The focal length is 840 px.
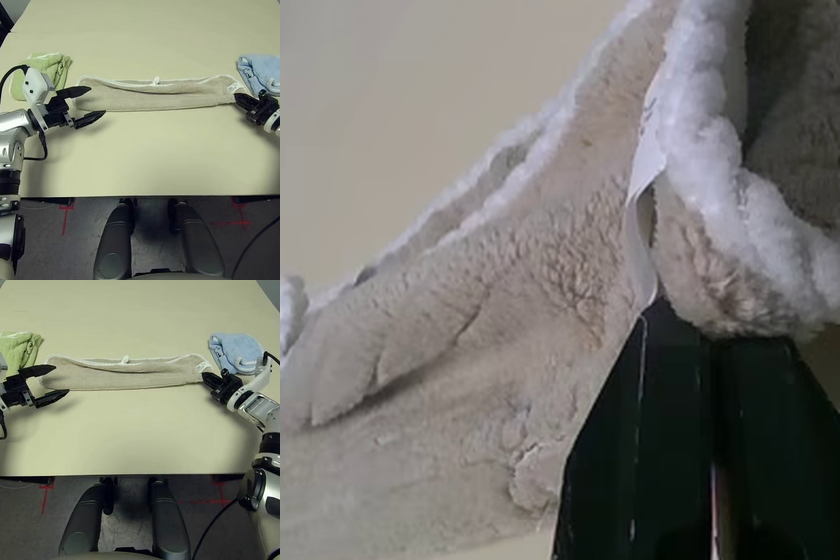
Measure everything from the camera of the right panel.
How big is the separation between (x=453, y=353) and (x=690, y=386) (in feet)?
0.381

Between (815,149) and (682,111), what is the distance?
0.024 metres

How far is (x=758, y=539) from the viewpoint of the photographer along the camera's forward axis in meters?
0.081

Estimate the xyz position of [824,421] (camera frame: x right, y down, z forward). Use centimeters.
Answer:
(2.9, 1.6, 9.2)

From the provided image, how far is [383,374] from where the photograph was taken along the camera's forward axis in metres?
0.224

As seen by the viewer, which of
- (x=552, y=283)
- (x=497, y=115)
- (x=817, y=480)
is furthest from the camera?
(x=497, y=115)

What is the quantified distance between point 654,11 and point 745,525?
10.4cm

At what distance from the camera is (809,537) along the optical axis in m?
0.077

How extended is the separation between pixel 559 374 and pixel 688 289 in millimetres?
73

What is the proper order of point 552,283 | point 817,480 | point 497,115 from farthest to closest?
point 497,115 → point 552,283 → point 817,480

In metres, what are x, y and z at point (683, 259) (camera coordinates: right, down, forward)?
(0.017, -0.003, 0.113)

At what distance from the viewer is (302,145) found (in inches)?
20.35

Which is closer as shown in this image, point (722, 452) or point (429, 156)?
point (722, 452)

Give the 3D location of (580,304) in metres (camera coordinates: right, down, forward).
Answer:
(0.004, 0.005, 0.176)

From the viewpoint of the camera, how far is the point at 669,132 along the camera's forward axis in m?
0.118

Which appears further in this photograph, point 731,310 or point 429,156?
point 429,156

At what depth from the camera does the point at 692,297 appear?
0.112 m

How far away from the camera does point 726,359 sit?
0.106 meters

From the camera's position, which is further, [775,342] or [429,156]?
[429,156]

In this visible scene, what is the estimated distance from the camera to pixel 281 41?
2.219 ft

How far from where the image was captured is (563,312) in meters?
0.180

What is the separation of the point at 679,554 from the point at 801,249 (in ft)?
0.145

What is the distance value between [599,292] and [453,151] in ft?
0.475
